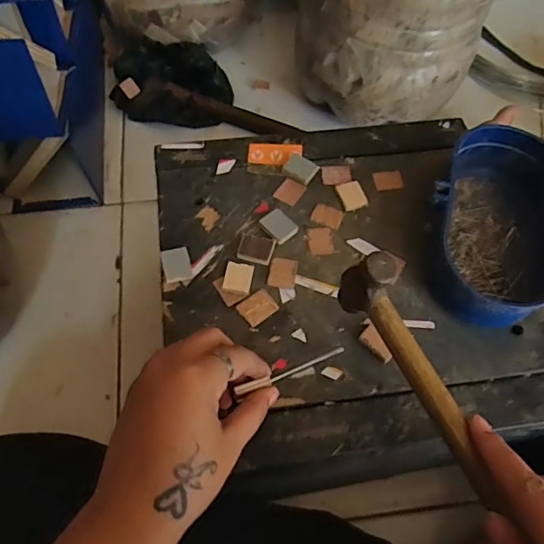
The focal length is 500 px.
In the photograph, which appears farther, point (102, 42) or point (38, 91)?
point (102, 42)

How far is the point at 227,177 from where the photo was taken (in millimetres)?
417

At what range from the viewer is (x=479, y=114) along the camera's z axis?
0.726 metres

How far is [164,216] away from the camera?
0.392 m

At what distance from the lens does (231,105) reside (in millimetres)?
740

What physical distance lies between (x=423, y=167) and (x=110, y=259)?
383 millimetres

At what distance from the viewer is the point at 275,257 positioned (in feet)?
1.234

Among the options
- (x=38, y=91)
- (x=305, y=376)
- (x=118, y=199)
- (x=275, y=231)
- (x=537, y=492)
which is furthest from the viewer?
(x=118, y=199)

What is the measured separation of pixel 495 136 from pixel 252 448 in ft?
0.980

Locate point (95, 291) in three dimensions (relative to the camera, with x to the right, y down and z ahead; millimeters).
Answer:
(-209, 24, 590)

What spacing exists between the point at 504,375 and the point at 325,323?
0.411ft

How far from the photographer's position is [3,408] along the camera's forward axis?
513mm

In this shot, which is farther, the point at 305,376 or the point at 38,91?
the point at 38,91

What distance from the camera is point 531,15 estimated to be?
88.2cm

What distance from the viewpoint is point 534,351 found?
1.136 feet

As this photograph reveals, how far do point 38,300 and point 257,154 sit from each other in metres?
0.330

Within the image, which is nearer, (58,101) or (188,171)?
(188,171)

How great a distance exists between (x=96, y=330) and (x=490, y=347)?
0.414 m

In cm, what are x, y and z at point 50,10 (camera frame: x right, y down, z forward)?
(-25.2, -29.7, 56.5)

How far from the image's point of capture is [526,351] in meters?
0.347

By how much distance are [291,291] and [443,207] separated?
0.122m

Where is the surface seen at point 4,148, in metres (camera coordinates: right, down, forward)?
(-0.344, -0.159, 0.643)

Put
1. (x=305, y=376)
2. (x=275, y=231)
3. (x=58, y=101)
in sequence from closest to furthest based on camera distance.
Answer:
(x=305, y=376) → (x=275, y=231) → (x=58, y=101)
